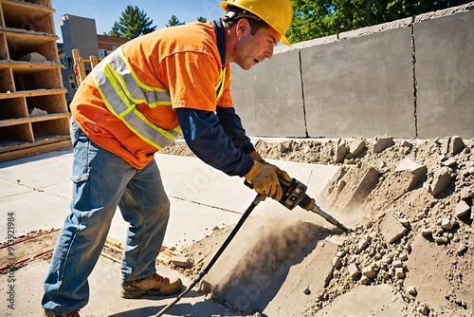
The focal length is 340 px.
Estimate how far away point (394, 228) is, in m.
2.246
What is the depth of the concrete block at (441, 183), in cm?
238.9
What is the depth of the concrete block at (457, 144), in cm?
278.5
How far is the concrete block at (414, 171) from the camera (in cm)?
266.0
